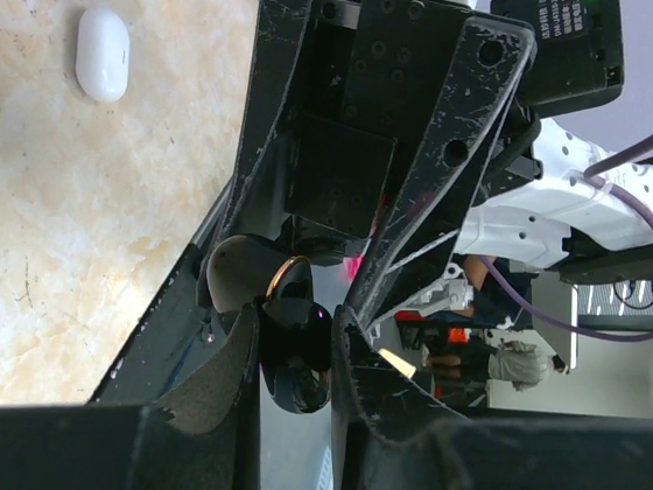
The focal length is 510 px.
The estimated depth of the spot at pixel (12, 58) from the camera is 299 mm.
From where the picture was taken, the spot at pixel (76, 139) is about 346 mm away.
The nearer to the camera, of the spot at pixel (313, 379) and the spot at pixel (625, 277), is the spot at pixel (313, 379).
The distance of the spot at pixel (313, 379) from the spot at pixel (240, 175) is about 81 mm.
